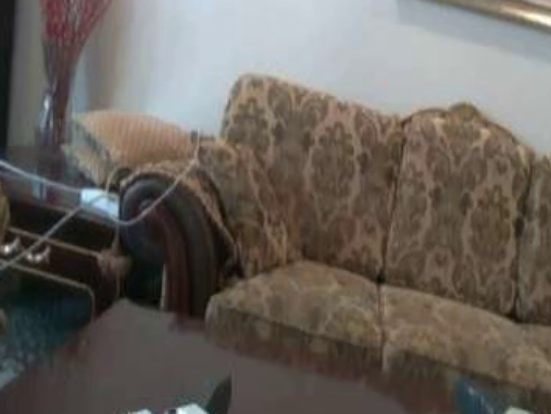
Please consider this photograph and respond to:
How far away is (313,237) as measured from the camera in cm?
200.8

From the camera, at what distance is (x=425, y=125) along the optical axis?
204.8 centimetres

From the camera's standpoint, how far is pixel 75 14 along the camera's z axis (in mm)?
2377

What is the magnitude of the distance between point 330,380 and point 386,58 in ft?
5.200

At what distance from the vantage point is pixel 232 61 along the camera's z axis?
2401 millimetres

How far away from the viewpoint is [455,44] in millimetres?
2223

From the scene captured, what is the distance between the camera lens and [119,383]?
0.792 metres

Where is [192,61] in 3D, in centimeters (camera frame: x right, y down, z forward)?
(-38.6, -51.6, 243.6)

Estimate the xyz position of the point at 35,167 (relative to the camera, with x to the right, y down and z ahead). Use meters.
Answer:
(-0.926, -0.114, 2.038)

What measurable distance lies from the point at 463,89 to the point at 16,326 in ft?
6.395

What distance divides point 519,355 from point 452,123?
83.8cm

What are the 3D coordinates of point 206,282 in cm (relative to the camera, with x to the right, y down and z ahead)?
(-20.7, 17.2, 155.4)

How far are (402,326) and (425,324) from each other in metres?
0.076

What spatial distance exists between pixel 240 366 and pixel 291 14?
1660mm

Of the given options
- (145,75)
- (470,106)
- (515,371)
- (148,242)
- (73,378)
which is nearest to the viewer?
(73,378)

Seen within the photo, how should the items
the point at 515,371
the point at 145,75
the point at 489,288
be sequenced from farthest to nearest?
the point at 145,75, the point at 489,288, the point at 515,371

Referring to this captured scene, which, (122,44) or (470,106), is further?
(122,44)

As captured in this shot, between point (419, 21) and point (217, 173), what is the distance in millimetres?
1152

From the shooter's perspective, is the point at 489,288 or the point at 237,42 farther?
the point at 237,42

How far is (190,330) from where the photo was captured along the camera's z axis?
1047mm

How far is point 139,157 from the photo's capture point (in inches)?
75.69

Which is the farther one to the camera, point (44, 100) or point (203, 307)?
point (44, 100)

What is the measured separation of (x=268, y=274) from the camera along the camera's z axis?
5.389 ft
